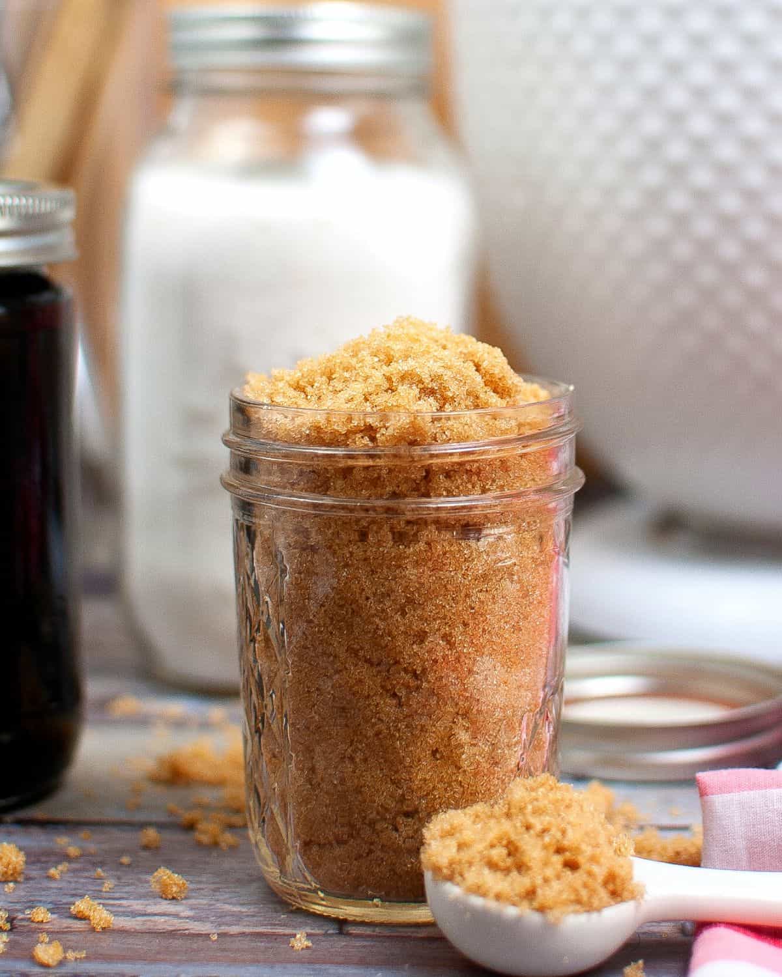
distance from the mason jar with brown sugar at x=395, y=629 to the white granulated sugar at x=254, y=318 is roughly 0.163m
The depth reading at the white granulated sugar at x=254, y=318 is 0.502m.
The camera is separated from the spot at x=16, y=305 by 0.419m.
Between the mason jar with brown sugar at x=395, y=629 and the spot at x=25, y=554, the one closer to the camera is the mason jar with brown sugar at x=395, y=629.
